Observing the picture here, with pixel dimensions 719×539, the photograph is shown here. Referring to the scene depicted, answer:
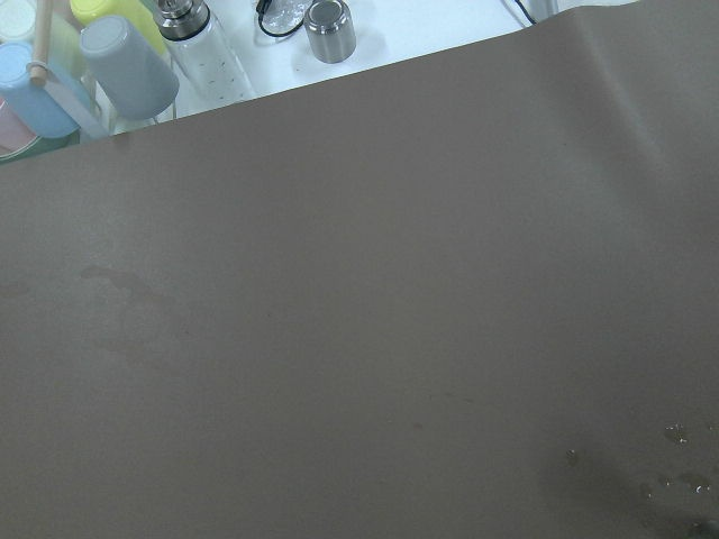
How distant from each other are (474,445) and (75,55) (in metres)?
0.530

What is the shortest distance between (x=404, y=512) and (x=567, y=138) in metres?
0.331

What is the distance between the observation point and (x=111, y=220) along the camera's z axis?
1.617ft

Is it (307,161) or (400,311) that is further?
(307,161)

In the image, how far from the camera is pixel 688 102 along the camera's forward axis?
1.459ft

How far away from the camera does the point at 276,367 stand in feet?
1.367

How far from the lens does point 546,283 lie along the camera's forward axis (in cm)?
40.8

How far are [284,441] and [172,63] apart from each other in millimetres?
419

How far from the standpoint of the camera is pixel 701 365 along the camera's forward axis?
1.211 feet

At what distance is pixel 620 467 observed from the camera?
0.354m

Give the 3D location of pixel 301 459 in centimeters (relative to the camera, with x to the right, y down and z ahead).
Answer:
(-4.3, 13.9, 38.8)

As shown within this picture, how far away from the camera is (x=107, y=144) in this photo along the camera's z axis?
526mm

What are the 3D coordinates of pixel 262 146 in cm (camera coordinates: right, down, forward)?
(-9.3, -12.0, 49.7)

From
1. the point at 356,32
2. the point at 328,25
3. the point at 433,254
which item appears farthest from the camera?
the point at 356,32

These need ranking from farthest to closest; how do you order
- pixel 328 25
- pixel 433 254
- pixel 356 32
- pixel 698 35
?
pixel 356 32, pixel 328 25, pixel 698 35, pixel 433 254

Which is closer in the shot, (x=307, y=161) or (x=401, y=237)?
(x=401, y=237)

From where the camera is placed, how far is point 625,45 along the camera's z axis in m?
0.474

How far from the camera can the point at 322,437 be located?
0.391 metres

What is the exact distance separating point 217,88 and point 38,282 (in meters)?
0.262

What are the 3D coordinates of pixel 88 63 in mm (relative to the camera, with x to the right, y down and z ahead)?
(-264, -203, 505)

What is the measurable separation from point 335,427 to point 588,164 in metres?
0.299

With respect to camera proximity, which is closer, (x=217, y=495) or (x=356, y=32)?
(x=217, y=495)

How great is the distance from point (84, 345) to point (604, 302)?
16.86 inches
